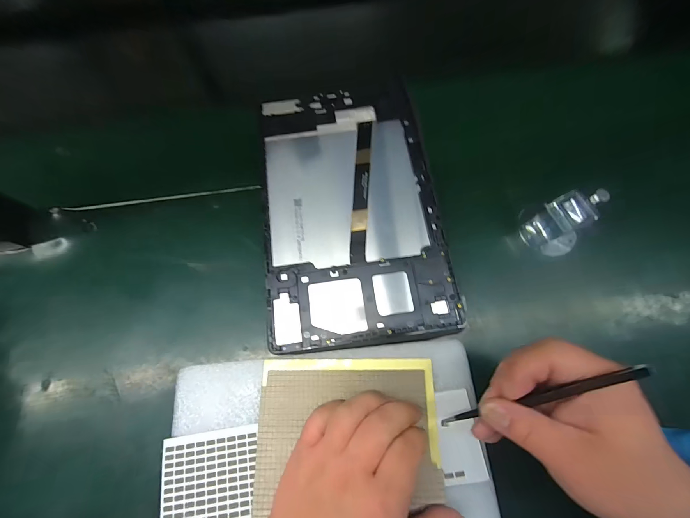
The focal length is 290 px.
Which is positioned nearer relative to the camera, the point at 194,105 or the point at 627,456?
the point at 627,456

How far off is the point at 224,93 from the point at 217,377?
0.942m

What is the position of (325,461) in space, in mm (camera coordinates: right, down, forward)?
(-13, 133, 194)

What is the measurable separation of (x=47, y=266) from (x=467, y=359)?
0.418 metres

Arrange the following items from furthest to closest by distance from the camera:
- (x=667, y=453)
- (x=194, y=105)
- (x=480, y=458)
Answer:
(x=194, y=105)
(x=480, y=458)
(x=667, y=453)

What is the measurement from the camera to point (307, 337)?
225 mm

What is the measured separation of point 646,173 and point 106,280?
74.6 cm

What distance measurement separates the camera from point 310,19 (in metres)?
0.881

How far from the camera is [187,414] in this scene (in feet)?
0.794

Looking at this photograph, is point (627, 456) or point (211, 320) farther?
point (211, 320)

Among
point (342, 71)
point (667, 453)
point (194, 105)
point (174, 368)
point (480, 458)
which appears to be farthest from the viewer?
point (342, 71)

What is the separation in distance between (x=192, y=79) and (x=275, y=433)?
969mm

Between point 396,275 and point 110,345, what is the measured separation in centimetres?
26.8

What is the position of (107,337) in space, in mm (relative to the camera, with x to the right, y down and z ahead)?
(-219, 72, 271)

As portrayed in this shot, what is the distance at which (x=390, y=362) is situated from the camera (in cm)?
24.9

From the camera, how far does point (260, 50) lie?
0.898 m

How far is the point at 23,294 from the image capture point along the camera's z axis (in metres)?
0.289

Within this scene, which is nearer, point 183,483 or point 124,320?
point 183,483

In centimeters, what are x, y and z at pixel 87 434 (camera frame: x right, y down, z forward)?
(-22.0, 14.9, 25.1)

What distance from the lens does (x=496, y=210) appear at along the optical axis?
0.997 feet

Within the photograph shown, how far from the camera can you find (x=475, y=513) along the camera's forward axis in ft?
0.709

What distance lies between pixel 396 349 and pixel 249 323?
0.444 feet

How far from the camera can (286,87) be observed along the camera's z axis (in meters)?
0.991
